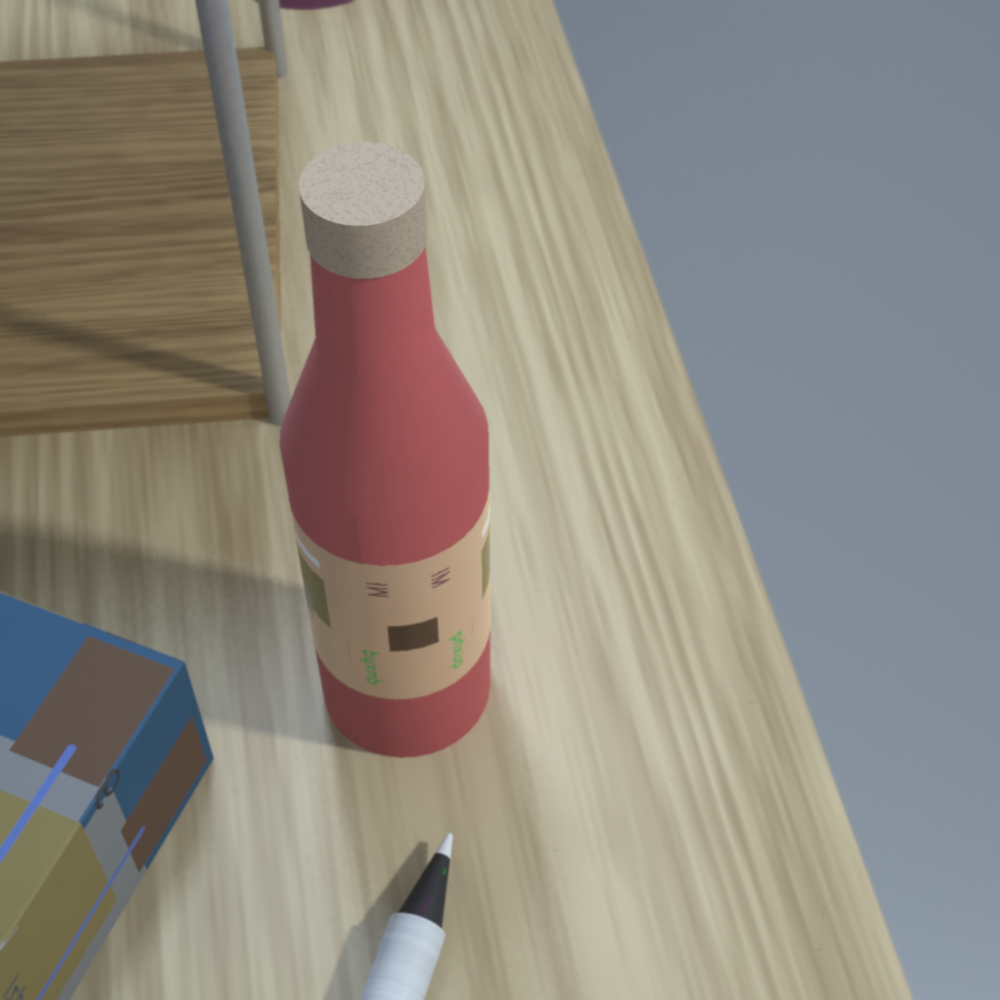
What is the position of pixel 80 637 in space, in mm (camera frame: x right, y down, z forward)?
(-132, 43, 485)

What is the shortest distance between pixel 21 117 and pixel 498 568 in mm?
332

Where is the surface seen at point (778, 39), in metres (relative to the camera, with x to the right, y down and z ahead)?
(0.395, -0.653, 2.182)

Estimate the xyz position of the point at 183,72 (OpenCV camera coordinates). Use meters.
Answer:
(-0.152, -0.205, 0.739)

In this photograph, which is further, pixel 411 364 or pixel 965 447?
pixel 965 447

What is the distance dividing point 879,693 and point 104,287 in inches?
42.23

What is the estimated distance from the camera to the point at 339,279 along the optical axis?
37.5cm

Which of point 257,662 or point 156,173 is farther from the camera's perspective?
point 156,173

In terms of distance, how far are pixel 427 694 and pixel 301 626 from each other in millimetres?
82

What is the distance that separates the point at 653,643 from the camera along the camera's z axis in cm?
56.1

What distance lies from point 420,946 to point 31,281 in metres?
0.34

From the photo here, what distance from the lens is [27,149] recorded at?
704 millimetres

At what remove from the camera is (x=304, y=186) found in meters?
0.37

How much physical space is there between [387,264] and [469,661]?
0.568 feet

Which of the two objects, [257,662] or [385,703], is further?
[257,662]

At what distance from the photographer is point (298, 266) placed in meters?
0.68

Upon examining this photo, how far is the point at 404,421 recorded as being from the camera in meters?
0.41

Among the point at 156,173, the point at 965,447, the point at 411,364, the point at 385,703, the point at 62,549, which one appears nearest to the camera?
the point at 411,364

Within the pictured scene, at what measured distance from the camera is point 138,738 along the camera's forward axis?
46.6 centimetres

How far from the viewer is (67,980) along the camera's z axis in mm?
473

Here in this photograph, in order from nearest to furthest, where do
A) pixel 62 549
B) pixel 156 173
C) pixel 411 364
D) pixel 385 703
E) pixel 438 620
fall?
pixel 411 364 < pixel 438 620 < pixel 385 703 < pixel 62 549 < pixel 156 173

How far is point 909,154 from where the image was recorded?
2.03m

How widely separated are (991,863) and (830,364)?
24.70 inches
